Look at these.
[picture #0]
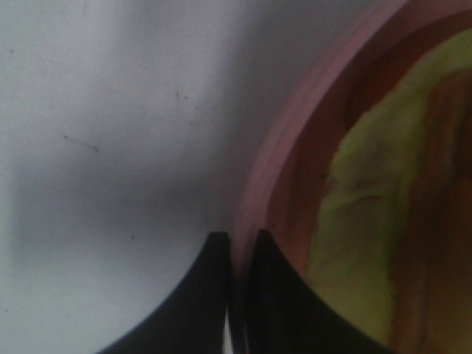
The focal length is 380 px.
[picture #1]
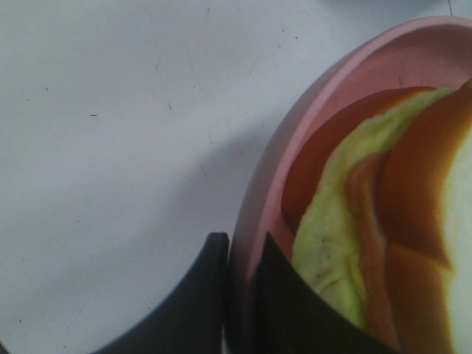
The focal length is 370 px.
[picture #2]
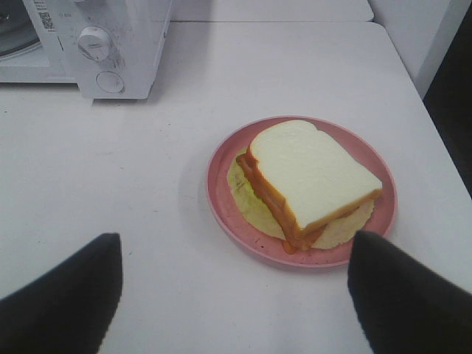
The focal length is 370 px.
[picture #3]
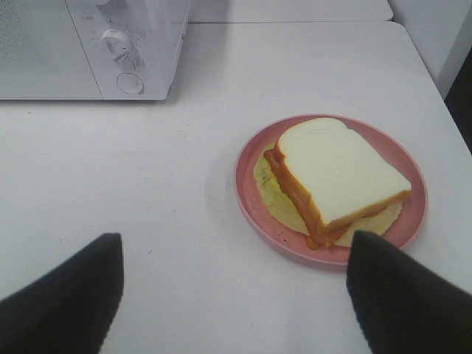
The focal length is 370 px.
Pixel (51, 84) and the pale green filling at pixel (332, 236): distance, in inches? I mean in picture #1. Just about 7.7 inches.
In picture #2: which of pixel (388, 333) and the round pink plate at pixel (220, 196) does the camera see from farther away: The round pink plate at pixel (220, 196).
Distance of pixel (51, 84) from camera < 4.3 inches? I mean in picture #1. no
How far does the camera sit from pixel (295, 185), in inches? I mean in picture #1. Its depth is about 4.9 inches.
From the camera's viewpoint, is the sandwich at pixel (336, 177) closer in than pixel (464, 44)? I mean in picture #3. yes
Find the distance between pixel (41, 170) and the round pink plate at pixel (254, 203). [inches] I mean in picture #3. Around 10.8 inches, point to point.
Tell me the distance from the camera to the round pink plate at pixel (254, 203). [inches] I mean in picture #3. Looks like 16.3 inches.
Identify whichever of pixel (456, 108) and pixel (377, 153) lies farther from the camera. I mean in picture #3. Pixel (456, 108), I'd say.
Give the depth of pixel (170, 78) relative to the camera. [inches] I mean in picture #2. 22.8 inches, roughly.
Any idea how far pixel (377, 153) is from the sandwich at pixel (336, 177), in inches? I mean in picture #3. Straight line: 2.4 inches.
